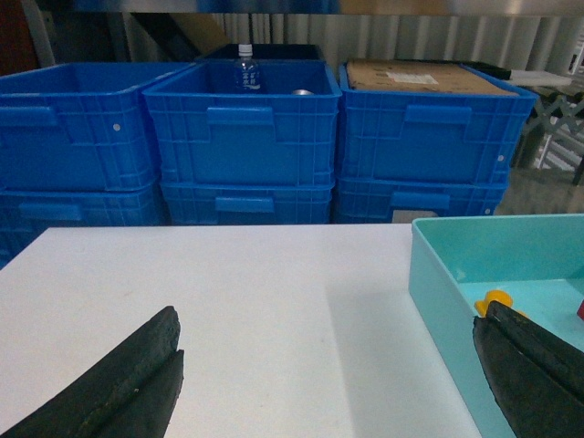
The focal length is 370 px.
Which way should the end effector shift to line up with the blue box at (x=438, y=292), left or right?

The answer is right.

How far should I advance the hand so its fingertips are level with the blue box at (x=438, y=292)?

Close to 22.7cm.

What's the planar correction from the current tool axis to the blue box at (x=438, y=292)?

It's 13.5cm to the right and 18.3cm down in the gripper's frame.

